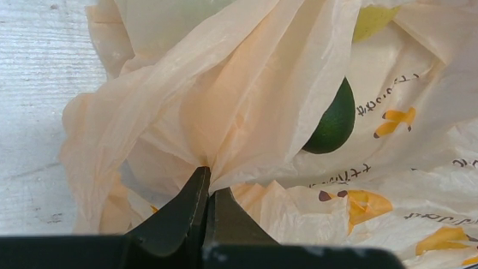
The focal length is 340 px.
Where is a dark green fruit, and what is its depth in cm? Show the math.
Pixel: (335, 128)
Edge pixels: (319, 153), (353, 96)
Size in pixels = sqrt((353 - 319)^2 + (153 - 96)^2) = 66 px
Real size ≈ 5.0 cm
Distance from the camera = focal length * real size / size in pixels = 340 * 5.0 / 66 = 25.8 cm
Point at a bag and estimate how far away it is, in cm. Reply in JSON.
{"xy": [226, 90], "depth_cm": 15.3}
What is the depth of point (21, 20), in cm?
19.7
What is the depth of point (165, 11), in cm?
22.4
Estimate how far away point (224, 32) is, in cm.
15.5
